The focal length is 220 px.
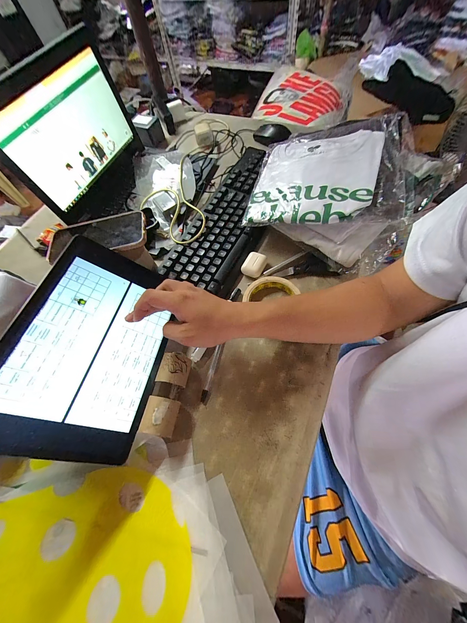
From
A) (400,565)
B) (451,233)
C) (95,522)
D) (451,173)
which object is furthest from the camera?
(451,173)

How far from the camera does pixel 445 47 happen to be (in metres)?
1.530

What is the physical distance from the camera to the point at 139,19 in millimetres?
550

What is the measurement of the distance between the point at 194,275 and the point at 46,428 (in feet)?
0.902

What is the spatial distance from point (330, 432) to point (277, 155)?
0.563 metres

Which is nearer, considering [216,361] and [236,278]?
[216,361]

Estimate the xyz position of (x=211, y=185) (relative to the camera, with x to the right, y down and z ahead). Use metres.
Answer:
(-0.052, -0.301, 0.528)

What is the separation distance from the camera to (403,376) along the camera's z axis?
24.6 centimetres

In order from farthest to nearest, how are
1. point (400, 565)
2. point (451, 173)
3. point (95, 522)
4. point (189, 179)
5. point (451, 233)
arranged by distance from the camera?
point (189, 179) → point (451, 173) → point (400, 565) → point (95, 522) → point (451, 233)

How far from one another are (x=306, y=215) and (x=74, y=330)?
370mm

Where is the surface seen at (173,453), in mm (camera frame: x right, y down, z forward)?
(-79, 186, 290)

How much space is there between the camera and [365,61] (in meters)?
1.659

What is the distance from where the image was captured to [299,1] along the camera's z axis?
1571 millimetres

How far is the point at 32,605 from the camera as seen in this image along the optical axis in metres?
0.227

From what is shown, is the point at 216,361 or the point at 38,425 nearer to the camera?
the point at 38,425

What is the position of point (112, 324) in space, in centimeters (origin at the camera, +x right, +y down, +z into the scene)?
(-15.8, 1.7, 28.8)

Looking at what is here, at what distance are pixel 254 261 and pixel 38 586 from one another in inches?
18.90

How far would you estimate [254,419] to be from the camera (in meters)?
0.300

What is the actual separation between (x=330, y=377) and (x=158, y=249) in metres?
0.385

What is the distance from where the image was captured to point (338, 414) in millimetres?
416

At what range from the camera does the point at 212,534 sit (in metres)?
0.247

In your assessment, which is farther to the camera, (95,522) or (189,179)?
(189,179)

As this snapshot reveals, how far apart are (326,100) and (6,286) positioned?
1039 millimetres
